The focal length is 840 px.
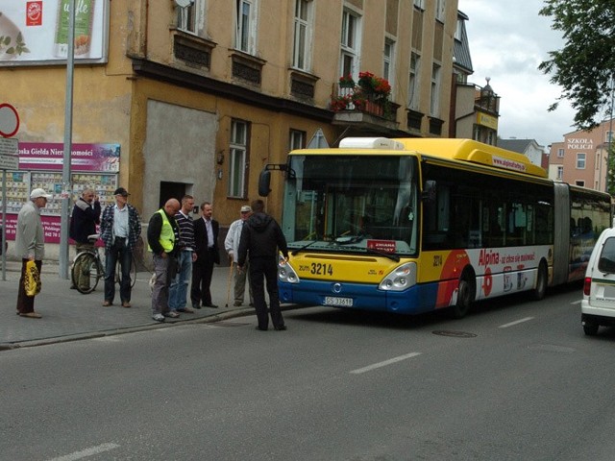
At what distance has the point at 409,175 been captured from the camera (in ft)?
41.7

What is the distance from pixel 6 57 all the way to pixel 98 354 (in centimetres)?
1307

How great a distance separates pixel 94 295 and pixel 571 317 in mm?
8753

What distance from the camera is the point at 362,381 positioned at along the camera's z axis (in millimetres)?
8531

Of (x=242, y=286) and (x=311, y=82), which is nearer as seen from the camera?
(x=242, y=286)

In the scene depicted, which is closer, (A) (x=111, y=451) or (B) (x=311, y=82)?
(A) (x=111, y=451)

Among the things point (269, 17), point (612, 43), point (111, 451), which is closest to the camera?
point (111, 451)

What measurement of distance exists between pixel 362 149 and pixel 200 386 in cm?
620

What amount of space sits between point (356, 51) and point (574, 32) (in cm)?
748

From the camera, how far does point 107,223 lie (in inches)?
527

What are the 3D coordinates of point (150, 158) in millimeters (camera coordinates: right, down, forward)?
(-3665, -1670, 19516)

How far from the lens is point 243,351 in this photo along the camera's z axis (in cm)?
1027

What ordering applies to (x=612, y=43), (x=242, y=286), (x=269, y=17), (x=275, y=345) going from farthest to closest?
(x=612, y=43)
(x=269, y=17)
(x=242, y=286)
(x=275, y=345)

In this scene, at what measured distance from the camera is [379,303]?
1266 centimetres

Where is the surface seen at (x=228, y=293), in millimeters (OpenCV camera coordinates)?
(-1447, 1149, 15266)

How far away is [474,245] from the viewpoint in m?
14.9

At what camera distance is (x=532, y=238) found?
1834 cm

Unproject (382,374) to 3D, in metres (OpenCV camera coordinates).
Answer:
(0.81, 1.55, 9.02)

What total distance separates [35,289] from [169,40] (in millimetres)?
9802

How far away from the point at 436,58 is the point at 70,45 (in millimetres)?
22472

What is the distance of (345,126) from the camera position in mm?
27453

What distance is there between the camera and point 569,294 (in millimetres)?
21328

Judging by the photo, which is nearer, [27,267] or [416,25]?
[27,267]
